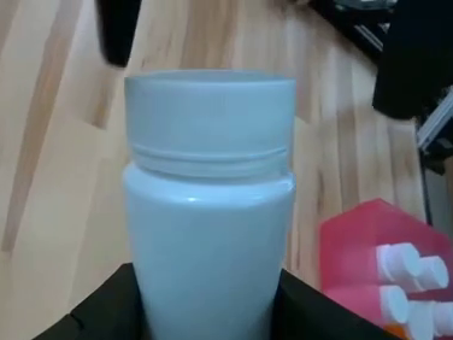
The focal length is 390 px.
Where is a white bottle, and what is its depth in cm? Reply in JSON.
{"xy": [210, 118], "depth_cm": 7.2}
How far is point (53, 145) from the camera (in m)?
0.281
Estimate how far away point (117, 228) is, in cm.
29.6
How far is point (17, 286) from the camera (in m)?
0.245
